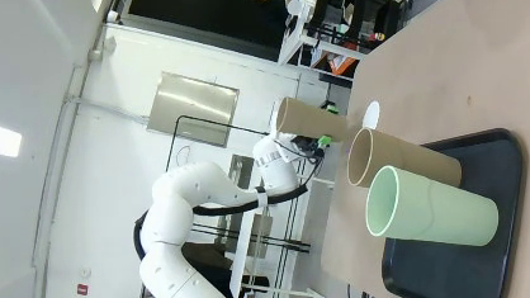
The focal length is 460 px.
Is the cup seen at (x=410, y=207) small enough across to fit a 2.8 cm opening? no
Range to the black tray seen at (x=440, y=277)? The camera is 66.6 cm from the black tray seen at (x=440, y=277).
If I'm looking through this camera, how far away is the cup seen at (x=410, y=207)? 51.1 cm, roughly.
